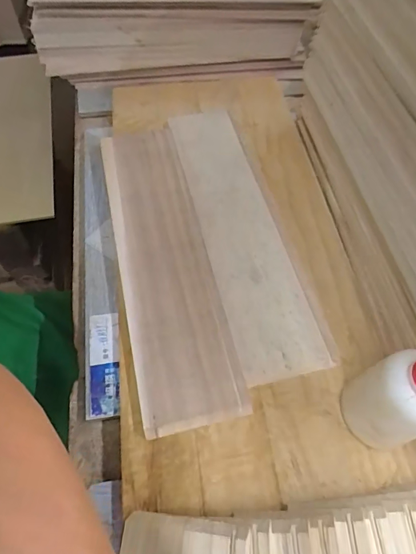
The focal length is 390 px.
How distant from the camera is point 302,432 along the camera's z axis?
33.6 cm

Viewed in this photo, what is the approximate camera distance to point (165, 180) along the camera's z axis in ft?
1.553

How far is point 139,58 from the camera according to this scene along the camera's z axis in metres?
0.580

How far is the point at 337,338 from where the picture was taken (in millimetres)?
379

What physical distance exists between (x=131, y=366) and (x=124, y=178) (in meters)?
0.236

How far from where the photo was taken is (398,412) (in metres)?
0.266

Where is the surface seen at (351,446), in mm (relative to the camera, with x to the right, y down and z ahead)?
(123, 145, 330)

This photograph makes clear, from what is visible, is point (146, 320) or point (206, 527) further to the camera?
point (146, 320)

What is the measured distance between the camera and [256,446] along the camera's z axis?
1.079 feet

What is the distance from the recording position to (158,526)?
0.907 feet

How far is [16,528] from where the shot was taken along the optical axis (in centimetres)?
17.9

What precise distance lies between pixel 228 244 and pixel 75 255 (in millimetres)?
180

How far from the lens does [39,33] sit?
52.4 cm

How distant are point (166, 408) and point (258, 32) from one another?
1.747 ft

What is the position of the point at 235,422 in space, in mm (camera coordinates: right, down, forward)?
(24, 127, 336)

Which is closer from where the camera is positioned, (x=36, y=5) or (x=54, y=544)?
(x=54, y=544)

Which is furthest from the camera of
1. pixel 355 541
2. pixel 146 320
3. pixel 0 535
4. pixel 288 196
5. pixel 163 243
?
pixel 288 196

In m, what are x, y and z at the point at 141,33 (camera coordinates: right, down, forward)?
(-0.094, -0.344, 0.546)

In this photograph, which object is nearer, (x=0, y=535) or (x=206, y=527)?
(x=0, y=535)

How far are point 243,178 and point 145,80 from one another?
26.2 cm

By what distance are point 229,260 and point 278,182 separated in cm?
14.4

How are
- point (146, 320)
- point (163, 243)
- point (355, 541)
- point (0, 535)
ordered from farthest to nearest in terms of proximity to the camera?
point (163, 243)
point (146, 320)
point (355, 541)
point (0, 535)

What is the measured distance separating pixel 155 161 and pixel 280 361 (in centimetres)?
28.8
